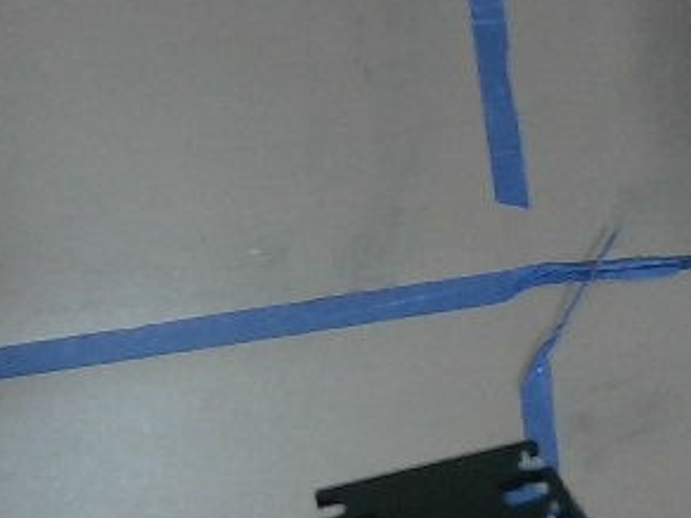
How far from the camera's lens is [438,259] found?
32.5cm

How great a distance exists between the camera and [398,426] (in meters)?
0.336

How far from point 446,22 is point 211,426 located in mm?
138

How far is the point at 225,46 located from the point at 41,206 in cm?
7.0

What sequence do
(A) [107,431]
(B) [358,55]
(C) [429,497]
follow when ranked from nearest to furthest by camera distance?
(C) [429,497], (B) [358,55], (A) [107,431]

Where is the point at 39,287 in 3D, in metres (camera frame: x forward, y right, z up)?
(0.326, -0.089, -0.009)

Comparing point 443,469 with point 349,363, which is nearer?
point 443,469

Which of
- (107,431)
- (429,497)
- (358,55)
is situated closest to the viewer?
(429,497)

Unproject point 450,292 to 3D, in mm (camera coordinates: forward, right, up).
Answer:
(327, 32, -10)

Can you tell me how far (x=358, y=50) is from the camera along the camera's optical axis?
314 mm

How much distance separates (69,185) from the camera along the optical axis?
0.321 m

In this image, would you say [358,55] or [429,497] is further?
[358,55]

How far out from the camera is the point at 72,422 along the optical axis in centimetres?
33.5

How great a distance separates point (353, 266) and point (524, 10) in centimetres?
8.7

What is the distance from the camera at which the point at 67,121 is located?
0.317 metres

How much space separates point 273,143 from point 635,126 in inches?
4.11

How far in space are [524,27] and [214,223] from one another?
104 mm

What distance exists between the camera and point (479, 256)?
32.5 cm

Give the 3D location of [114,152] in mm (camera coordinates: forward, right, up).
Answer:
(319, -65, 30)

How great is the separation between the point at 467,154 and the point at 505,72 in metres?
0.025

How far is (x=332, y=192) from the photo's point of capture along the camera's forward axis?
32.2cm

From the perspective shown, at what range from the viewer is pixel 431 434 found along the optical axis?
336 mm

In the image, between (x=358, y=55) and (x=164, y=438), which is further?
(x=164, y=438)
